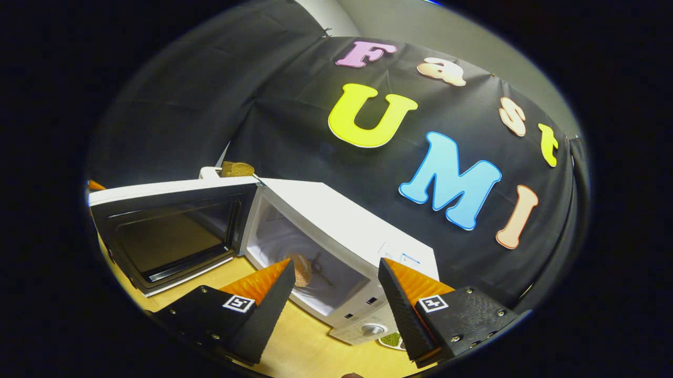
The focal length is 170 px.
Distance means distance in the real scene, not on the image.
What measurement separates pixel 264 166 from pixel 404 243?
75.1 cm

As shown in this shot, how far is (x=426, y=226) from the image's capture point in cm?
53.7

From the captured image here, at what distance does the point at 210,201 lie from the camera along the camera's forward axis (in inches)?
8.73

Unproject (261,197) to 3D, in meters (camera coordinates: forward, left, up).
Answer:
(0.330, 0.160, -0.011)

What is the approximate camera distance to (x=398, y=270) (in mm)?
116

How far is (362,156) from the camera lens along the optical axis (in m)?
0.637

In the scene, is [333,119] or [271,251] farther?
[333,119]

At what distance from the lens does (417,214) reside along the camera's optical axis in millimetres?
552

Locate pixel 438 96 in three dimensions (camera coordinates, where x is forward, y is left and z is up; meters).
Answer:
(0.516, -0.439, 0.477)

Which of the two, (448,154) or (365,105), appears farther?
(365,105)

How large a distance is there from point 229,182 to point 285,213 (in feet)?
0.397

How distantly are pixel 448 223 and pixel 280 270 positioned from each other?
1.946 ft

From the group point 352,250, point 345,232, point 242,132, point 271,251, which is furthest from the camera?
point 242,132

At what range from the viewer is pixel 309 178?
72.3 centimetres

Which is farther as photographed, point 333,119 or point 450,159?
point 333,119

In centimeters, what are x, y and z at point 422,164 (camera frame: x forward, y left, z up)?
(54.6, -31.2, 11.9)

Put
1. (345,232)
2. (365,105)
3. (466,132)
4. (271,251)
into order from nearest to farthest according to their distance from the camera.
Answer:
(345,232) → (271,251) → (466,132) → (365,105)

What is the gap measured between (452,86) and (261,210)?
943mm

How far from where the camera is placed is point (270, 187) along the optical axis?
0.312 m

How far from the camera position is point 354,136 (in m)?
0.628

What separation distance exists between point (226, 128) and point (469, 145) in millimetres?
1167

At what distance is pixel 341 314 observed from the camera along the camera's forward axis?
240mm

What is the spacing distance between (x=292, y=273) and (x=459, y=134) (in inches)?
28.06
